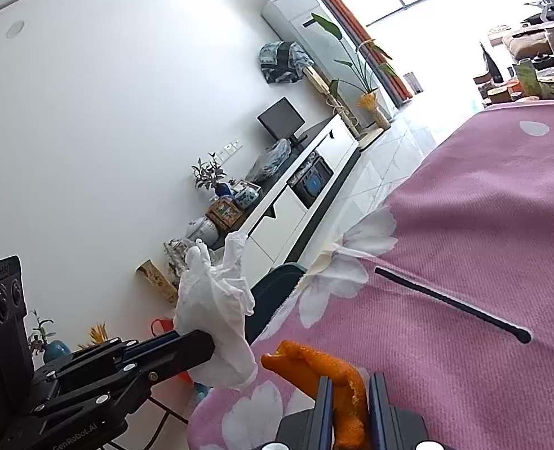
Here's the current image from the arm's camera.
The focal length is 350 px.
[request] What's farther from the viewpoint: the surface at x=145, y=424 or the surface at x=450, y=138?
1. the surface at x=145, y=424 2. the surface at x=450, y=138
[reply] 1. the surface at x=145, y=424
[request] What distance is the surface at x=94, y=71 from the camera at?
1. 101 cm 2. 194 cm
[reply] 2. 194 cm
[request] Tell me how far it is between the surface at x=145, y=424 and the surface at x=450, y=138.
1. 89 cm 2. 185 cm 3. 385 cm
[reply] 2. 185 cm
